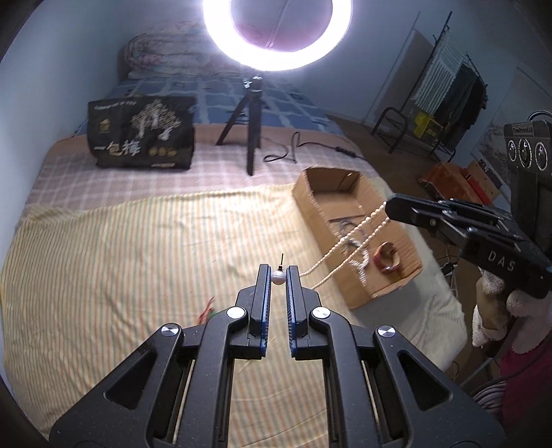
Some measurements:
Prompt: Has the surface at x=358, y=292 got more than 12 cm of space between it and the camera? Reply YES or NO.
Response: YES.

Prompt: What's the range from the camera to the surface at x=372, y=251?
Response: Roughly 38.7 cm.

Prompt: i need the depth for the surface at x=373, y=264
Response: Roughly 36.4 cm.

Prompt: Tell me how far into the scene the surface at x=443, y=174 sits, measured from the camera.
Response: Roughly 131.7 cm.

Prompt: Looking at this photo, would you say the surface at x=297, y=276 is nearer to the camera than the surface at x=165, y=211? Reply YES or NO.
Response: YES.

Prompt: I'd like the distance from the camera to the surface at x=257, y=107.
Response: Roughly 37.9 cm.

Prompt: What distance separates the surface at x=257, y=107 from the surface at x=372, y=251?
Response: Roughly 36.5 cm.

